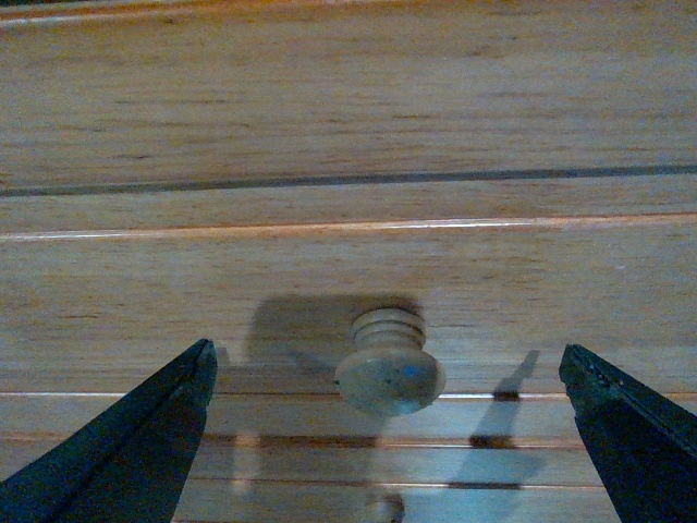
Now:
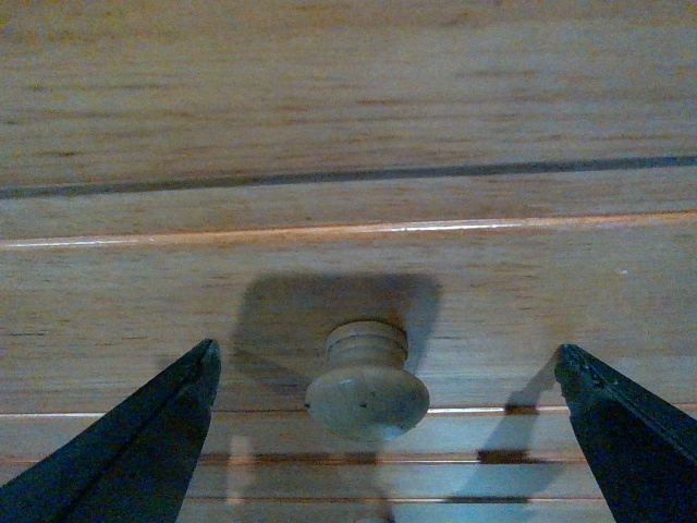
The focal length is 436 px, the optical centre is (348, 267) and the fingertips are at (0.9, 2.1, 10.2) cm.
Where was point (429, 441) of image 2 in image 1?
[428, 426]
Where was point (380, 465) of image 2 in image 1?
[384, 449]
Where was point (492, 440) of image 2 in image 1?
[482, 426]
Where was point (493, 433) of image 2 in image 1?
[483, 418]
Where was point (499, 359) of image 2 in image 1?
[507, 346]
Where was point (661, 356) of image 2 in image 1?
[655, 346]
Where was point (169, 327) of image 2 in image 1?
[201, 316]
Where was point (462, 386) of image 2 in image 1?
[471, 371]
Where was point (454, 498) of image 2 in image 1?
[453, 483]
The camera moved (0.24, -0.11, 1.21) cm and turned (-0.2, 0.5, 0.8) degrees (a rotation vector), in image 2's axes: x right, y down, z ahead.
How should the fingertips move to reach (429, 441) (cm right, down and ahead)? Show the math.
Same point in image 1: (428, 426)
Lens distortion: small, but the parallax is too slight for a reliable depth
Depth by eye ≈ 13.7 cm
Right of the camera = (x − centre x) × depth ÷ focal length = (429 − 348) × 13.7 ÷ 436 = 2.5 cm
Down from the camera = (y − centre y) × depth ÷ focal length = (441 − 267) × 13.7 ÷ 436 = 5.5 cm
From the fingertips = (right, down, depth) − fingertips = (2.5, 5.5, 13.7) − (0.9, 2.1, 10.2) = (1.6, 3.4, 3.5) cm
Would closing now pinch that exact spot? no
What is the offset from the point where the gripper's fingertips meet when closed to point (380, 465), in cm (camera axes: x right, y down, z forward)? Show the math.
Same point in image 1: (384, 449)
Lens distortion: small, but the parallax is too slight for a reliable depth
Depth by eye ≈ 15.3 cm
Right of the camera = (x − centre x) × depth ÷ focal length = (380 − 348) × 15.3 ÷ 436 = 1.1 cm
Down from the camera = (y − centre y) × depth ÷ focal length = (465 − 267) × 15.3 ÷ 436 = 6.9 cm
From the fingertips = (right, down, depth) − fingertips = (1.1, 6.9, 15.3) − (0.9, 2.1, 10.2) = (0.2, 4.8, 5.1) cm
Would closing now pinch that exact spot? no
